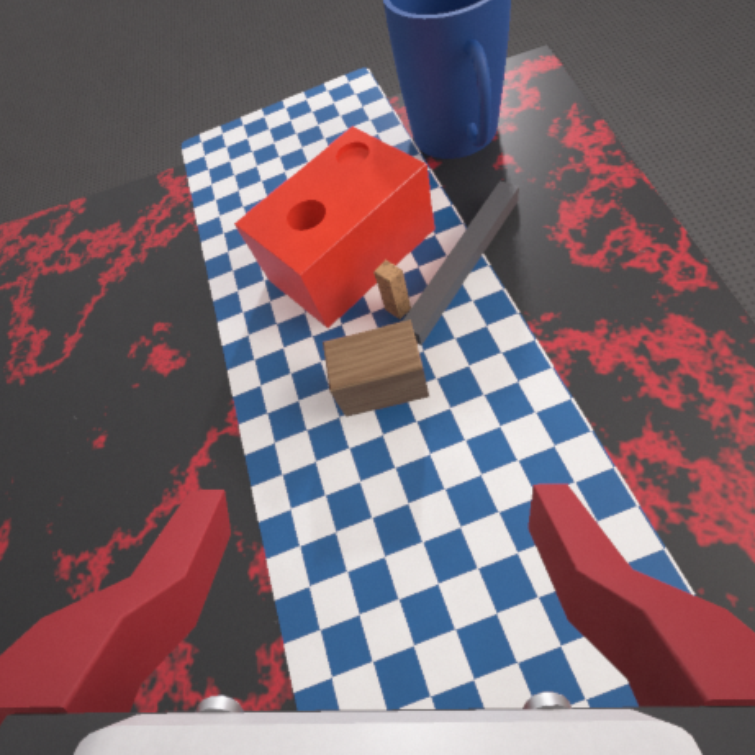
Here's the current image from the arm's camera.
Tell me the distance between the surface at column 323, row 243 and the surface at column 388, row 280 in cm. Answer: 5cm.
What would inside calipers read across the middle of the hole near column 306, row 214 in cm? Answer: 3cm.
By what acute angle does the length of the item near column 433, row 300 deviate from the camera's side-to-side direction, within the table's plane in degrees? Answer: 57 deg.
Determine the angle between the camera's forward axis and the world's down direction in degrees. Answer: 29 deg.
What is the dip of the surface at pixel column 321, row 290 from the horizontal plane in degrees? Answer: 90 deg.
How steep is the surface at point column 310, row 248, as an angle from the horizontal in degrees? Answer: 0 deg.
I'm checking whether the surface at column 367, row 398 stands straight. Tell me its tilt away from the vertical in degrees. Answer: 0 deg.
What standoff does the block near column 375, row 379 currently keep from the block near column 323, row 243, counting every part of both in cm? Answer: 4cm.
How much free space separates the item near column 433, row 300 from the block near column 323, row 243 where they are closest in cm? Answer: 3cm.
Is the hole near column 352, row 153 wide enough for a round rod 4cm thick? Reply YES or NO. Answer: NO.
